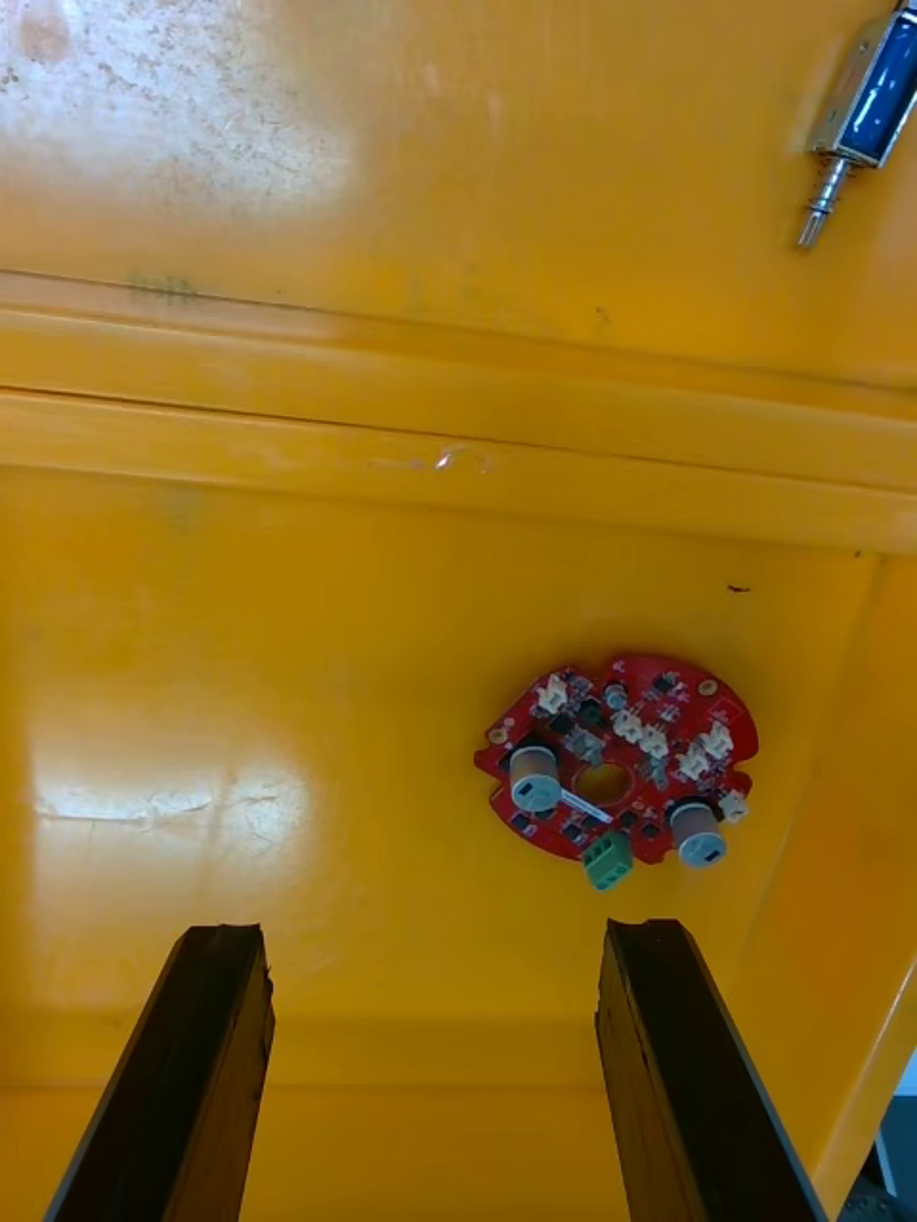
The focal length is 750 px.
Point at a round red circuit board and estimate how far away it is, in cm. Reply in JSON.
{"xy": [667, 732], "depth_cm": 24.6}
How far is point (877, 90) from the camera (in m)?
0.182
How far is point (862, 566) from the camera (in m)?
0.245
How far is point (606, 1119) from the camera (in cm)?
32.3
